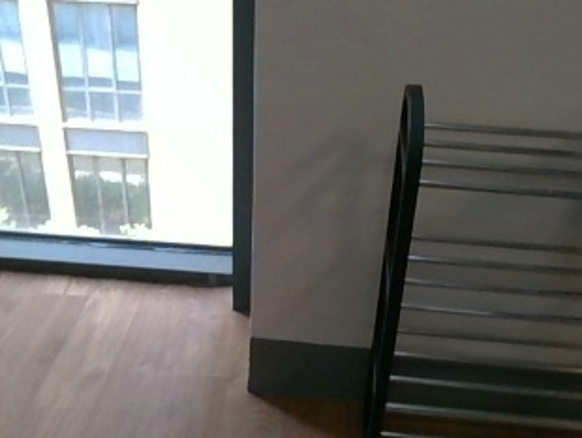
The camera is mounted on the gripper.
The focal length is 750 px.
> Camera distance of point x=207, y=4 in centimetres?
139
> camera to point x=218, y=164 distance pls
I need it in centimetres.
151
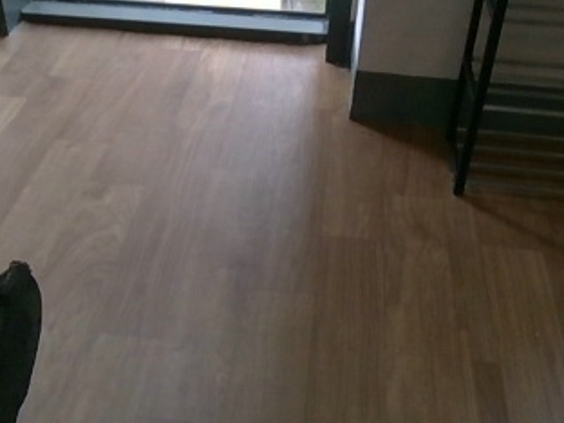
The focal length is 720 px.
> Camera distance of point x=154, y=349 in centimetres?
96
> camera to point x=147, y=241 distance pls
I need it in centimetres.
112
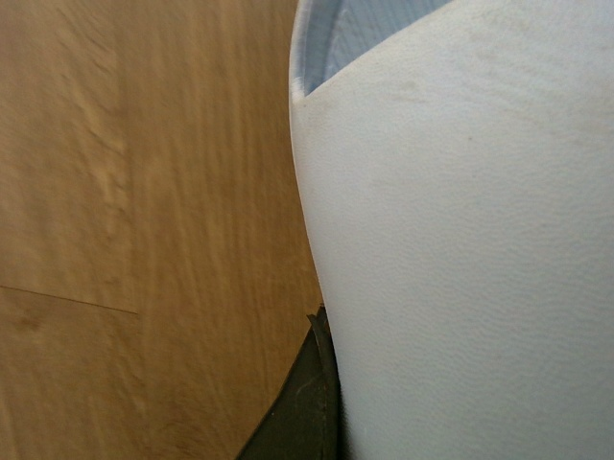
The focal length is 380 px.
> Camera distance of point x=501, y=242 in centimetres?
7
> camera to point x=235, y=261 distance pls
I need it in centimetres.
17
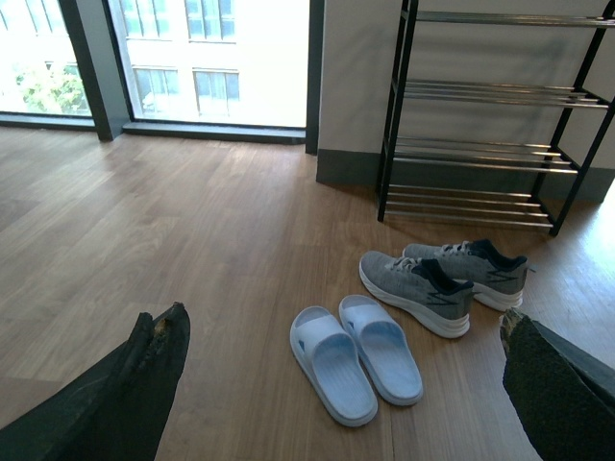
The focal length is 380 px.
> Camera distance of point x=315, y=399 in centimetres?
60
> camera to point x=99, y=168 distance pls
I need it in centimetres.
134
